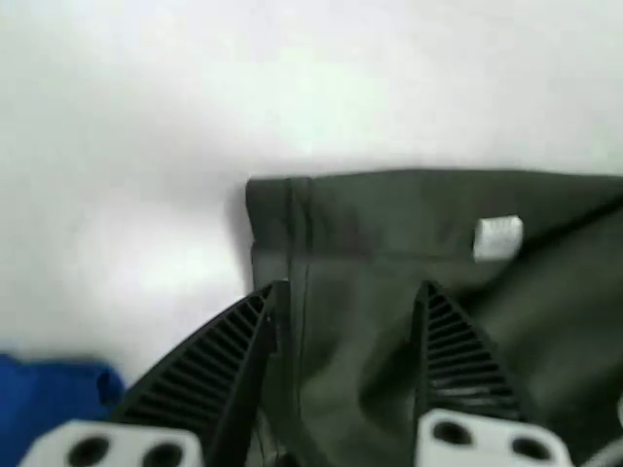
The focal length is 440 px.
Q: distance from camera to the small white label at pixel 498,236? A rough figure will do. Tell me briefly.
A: The small white label at pixel 498,236 sits 15 cm from the camera.
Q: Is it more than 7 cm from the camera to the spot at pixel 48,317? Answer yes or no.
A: Yes.
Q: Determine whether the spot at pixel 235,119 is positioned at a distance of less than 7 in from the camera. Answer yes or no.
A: Yes.
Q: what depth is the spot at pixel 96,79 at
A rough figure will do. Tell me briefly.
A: From the viewpoint of this photo, the spot at pixel 96,79 is 13 cm away.
